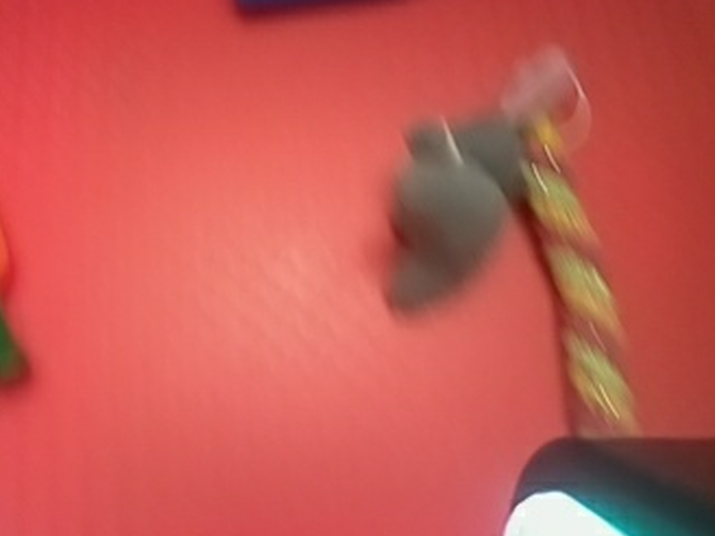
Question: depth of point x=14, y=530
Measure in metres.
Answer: 0.227 meters, roughly.

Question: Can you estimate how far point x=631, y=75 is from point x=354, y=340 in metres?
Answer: Roughly 0.153 meters.

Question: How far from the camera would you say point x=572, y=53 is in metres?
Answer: It's 0.297 meters away.

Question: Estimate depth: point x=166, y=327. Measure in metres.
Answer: The depth is 0.251 meters.

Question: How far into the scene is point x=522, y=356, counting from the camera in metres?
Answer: The depth is 0.265 meters.

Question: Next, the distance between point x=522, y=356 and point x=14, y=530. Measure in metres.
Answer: Somewhere around 0.185 meters.

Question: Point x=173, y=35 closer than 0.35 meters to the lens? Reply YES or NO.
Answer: YES.

